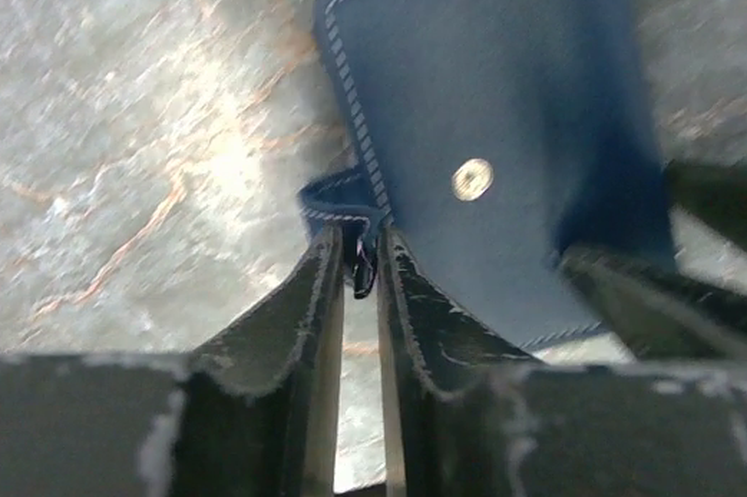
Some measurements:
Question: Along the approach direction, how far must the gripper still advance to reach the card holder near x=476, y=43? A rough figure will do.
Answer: 4 centimeters along the approach axis.

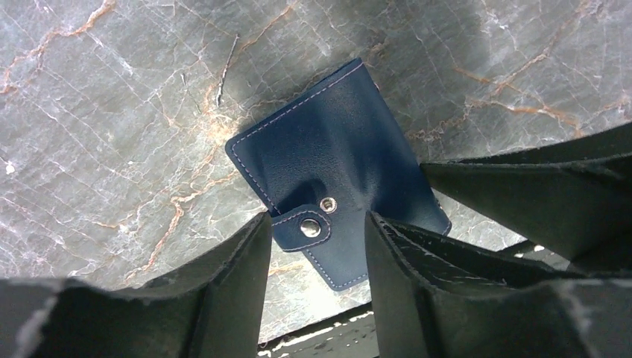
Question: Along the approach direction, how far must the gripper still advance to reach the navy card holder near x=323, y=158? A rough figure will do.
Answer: 2 centimeters along the approach axis.

